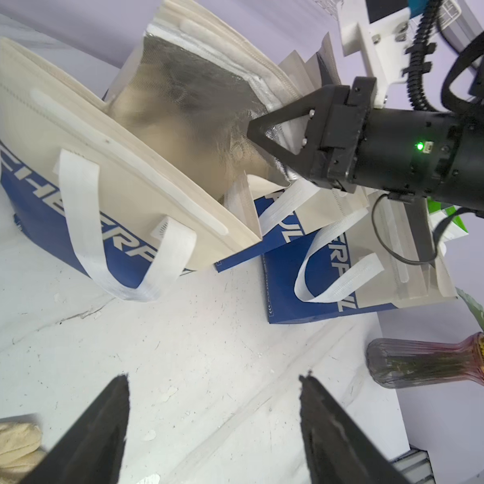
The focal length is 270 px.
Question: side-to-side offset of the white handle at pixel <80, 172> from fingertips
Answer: 3.2 in left

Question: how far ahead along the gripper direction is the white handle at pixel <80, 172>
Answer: 4.0 in

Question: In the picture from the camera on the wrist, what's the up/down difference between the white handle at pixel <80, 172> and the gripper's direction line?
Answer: 1.9 in up

